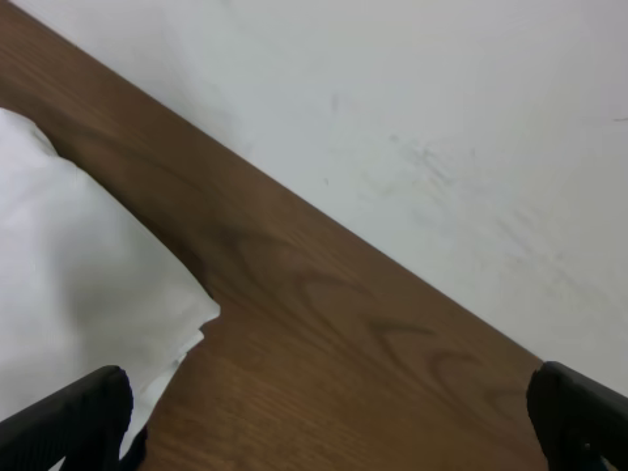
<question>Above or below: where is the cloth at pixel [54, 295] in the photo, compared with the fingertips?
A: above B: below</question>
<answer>A</answer>
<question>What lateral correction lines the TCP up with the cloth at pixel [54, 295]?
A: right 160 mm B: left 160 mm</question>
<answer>B</answer>
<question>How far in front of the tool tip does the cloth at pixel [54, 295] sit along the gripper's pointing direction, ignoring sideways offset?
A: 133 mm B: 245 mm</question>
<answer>A</answer>
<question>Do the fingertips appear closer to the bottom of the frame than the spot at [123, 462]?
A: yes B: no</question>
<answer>B</answer>
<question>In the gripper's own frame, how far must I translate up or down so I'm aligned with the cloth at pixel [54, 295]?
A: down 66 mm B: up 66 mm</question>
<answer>A</answer>
